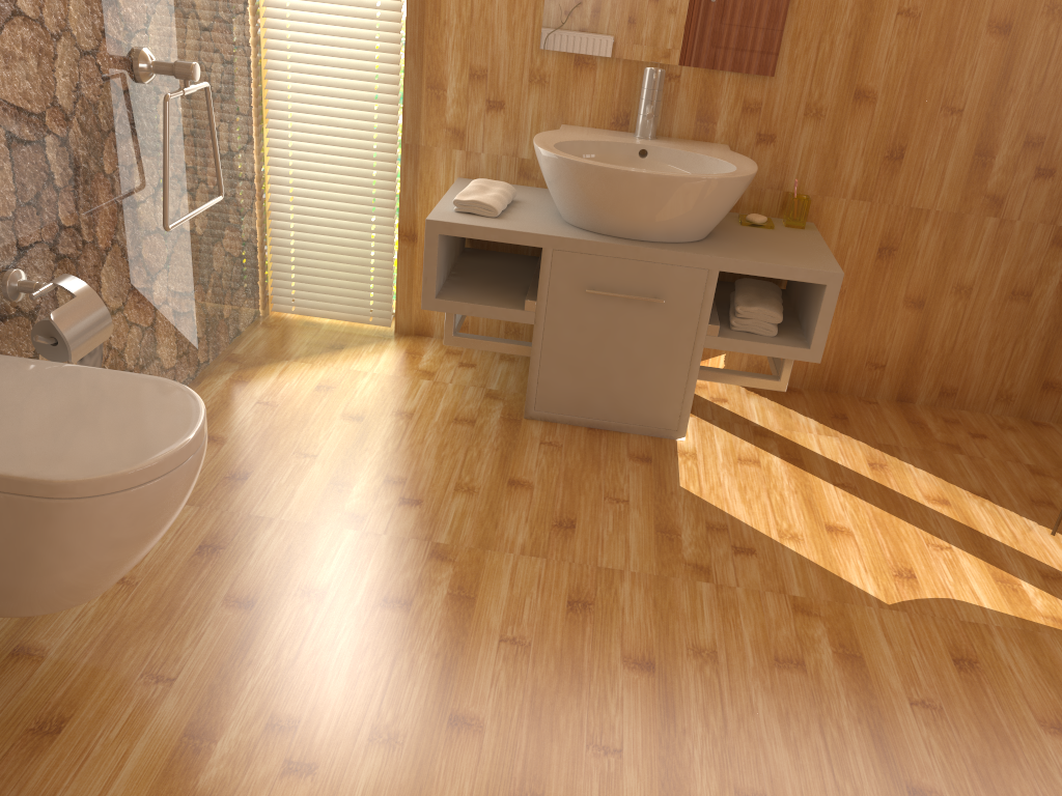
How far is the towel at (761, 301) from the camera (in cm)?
269.4
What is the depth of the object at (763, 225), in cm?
281.4
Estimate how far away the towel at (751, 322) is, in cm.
270.4
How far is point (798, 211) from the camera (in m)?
2.784
